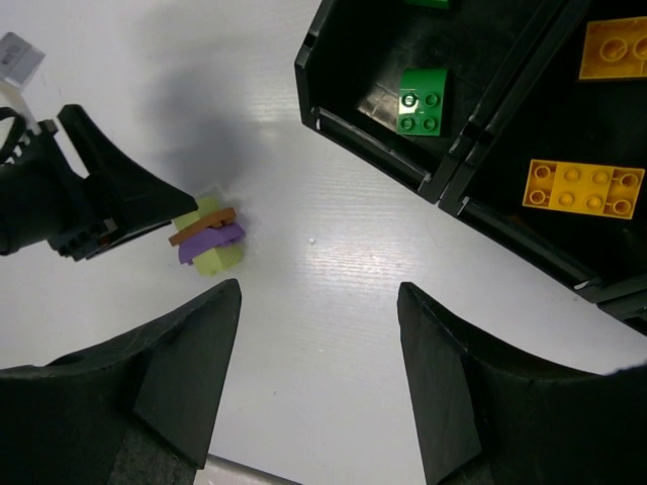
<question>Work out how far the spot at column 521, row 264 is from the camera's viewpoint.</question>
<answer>29.4 cm</answer>
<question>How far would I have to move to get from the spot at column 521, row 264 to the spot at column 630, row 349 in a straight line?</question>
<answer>9.3 cm</answer>
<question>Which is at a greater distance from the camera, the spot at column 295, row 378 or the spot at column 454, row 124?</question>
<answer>the spot at column 295, row 378</answer>
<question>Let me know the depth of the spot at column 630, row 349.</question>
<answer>27.7 cm</answer>
